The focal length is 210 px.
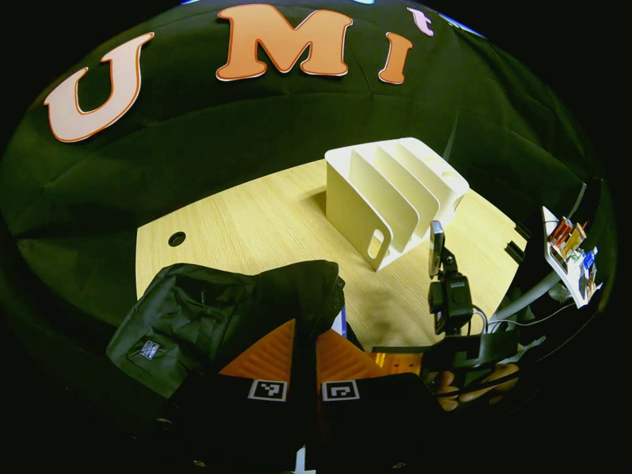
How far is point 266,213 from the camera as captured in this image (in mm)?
563

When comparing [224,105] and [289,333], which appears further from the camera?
[224,105]

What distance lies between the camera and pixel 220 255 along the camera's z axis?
0.46 meters

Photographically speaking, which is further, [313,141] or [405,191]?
[313,141]

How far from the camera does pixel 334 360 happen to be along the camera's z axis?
91mm

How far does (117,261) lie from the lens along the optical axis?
46.0 centimetres

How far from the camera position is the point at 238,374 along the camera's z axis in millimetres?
72

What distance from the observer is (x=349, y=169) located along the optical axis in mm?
495

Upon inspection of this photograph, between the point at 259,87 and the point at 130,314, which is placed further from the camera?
the point at 259,87

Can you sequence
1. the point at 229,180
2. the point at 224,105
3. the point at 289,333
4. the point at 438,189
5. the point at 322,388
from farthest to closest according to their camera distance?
1. the point at 229,180
2. the point at 438,189
3. the point at 224,105
4. the point at 289,333
5. the point at 322,388

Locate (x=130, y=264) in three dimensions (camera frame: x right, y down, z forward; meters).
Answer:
(-0.579, 0.097, 0.467)

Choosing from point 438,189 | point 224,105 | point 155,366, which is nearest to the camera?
point 155,366

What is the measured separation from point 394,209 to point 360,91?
49.6cm

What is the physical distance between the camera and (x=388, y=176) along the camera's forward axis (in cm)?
50.9

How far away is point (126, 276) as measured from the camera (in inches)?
17.48

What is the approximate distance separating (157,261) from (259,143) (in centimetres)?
47.4

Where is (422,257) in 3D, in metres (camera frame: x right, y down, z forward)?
(0.271, 0.058, 0.482)

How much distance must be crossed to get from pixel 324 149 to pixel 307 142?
0.296 ft

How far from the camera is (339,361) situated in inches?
3.56

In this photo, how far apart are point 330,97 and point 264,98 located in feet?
0.70

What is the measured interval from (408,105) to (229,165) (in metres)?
0.80

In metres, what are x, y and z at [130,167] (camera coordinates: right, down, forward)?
(-0.465, -0.207, 0.349)

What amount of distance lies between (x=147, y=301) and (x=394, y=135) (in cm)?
109.6
